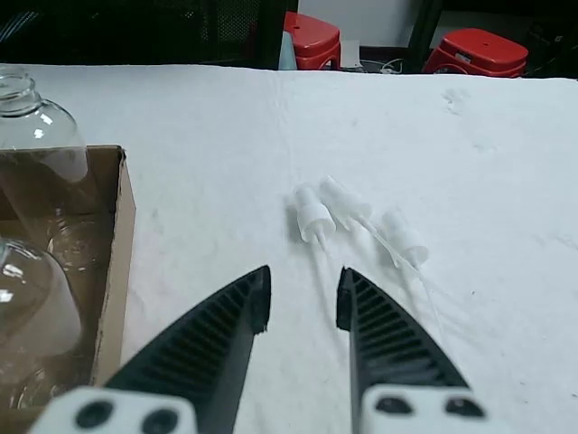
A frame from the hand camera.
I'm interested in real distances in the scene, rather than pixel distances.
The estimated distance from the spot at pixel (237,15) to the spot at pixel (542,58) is 135 centimetres.
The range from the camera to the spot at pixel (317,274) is 29 centimetres.
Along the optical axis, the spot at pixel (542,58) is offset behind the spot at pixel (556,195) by 110 centimetres.
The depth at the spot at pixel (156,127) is 40 centimetres.
